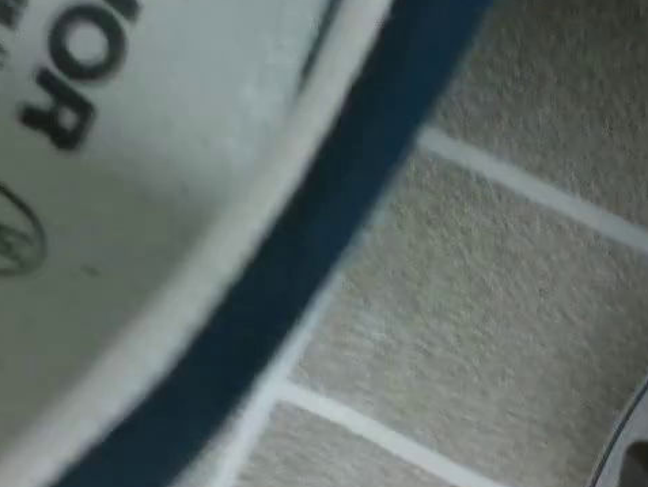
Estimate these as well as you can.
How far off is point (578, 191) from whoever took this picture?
about 16.1 cm

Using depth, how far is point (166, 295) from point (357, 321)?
about 6.7 cm

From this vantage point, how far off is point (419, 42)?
about 9.8 cm

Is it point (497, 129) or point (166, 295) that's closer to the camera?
point (166, 295)

